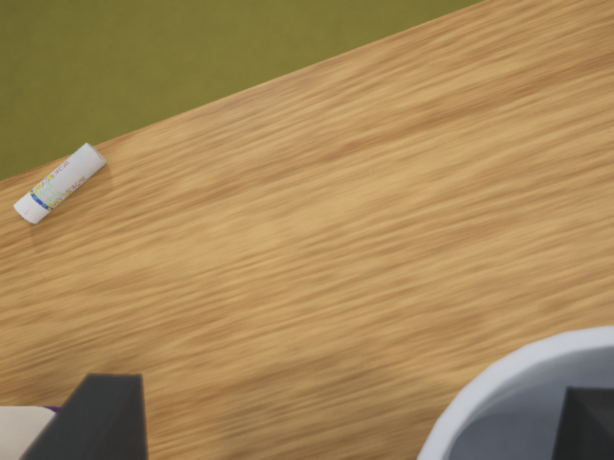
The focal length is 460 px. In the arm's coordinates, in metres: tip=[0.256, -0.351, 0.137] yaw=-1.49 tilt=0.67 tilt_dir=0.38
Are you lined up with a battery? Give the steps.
Battery: at (59, 184)
Where the gripper would land if lowered vertically: (384, 417)
Gap right in the picture ≈ -0.165 m
Gap up in the picture ≈ 0.109 m
Picture right, in the arm's axes = (cos(yaw), sin(yaw)) = (cos(-1.49), sin(-1.49)) = (0.081, -0.997)
Picture up, in the arm's axes = (-sin(yaw), cos(yaw)) = (0.997, 0.081)
Move = gap right · picture right + gap up · picture up = -0.165 · (0.081, -0.997) + 0.109 · (0.997, 0.081) = (0.095, 0.173) m
Target = tip + move = (0.256, -0.351) + (0.095, 0.173) = (0.351, -0.178) m
Distance to move = √(0.095² + 0.173²) = 0.197 m
Lined up (within 0.02 m)? 0.197 ≥ 0.02, so no
